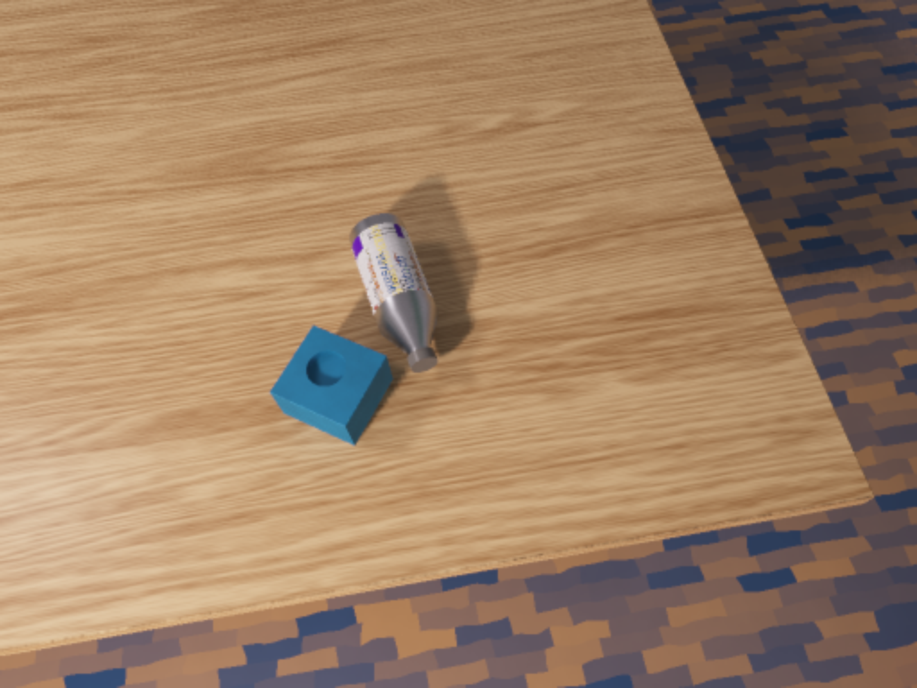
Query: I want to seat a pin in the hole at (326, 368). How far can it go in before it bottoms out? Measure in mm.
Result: 10 mm
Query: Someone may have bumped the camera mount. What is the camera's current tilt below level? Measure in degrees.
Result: 62°
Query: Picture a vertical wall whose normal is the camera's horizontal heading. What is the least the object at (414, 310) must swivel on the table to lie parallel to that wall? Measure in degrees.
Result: 71°
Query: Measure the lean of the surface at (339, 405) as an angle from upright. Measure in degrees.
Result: 90°
